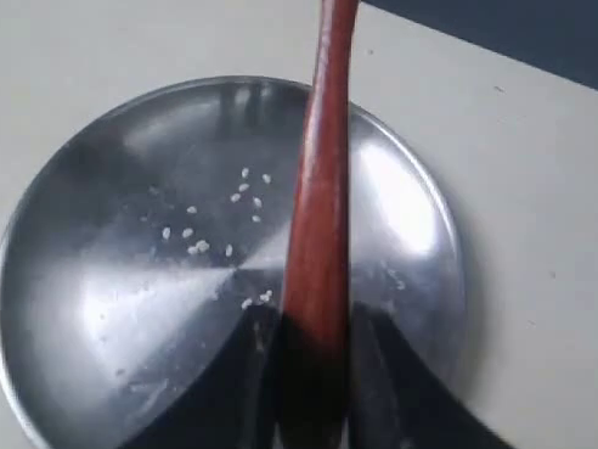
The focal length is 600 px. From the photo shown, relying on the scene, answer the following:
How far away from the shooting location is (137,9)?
1.148 ft

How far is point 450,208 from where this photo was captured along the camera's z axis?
0.975 feet

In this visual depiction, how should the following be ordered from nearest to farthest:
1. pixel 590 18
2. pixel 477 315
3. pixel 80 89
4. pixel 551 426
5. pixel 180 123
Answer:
1. pixel 551 426
2. pixel 477 315
3. pixel 180 123
4. pixel 80 89
5. pixel 590 18

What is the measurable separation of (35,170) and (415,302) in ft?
0.626

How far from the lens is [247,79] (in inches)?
11.75

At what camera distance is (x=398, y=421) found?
78 millimetres

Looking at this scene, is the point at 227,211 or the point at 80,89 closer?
the point at 227,211

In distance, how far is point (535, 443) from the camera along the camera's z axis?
246 millimetres

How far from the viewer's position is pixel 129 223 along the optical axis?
0.276m

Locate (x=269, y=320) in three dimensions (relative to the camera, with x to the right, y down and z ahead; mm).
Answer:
(-5, 17, 109)

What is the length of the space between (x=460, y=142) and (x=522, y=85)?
58 millimetres

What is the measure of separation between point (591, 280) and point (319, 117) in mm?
216

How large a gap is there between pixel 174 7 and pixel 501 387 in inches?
10.67

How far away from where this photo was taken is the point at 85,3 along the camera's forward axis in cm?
35.1

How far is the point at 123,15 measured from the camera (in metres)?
0.347

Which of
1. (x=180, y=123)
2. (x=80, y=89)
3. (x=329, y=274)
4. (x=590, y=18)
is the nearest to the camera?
(x=329, y=274)

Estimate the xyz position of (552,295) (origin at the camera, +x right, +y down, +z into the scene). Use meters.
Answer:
(0.117, 0.032, 0.277)

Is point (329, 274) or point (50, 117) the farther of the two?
point (50, 117)

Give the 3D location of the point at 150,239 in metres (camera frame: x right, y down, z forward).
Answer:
(-0.067, 0.006, 0.273)

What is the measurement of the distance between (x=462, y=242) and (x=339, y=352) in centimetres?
19.3

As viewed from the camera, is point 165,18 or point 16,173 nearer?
point 16,173

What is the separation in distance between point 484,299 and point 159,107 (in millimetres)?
179

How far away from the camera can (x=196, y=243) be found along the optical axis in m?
0.273
